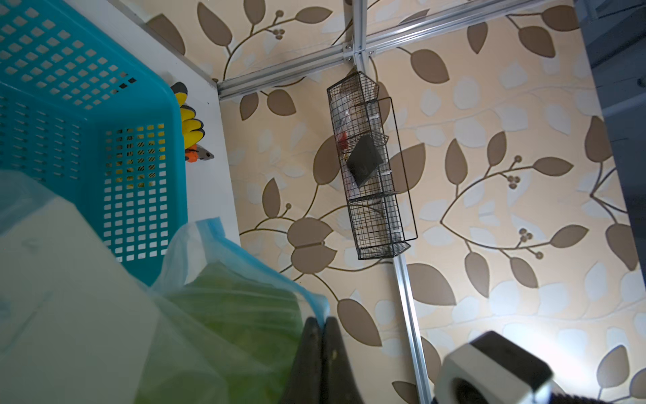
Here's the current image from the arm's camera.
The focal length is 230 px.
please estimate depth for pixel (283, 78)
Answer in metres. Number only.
0.663
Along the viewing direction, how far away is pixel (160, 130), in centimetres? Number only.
30.3
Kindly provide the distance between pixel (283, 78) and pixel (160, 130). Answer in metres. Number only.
0.450
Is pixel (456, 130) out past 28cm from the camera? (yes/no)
yes
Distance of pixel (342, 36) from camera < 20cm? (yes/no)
no
